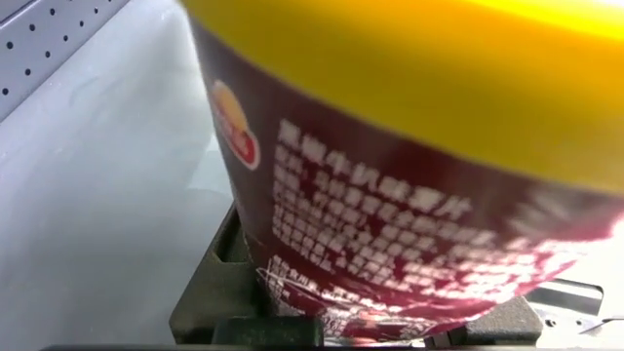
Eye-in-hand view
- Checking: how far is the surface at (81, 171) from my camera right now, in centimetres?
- ~23.7 centimetres
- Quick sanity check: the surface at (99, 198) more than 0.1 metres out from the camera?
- yes
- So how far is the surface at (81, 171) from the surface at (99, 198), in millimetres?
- ~31 millimetres
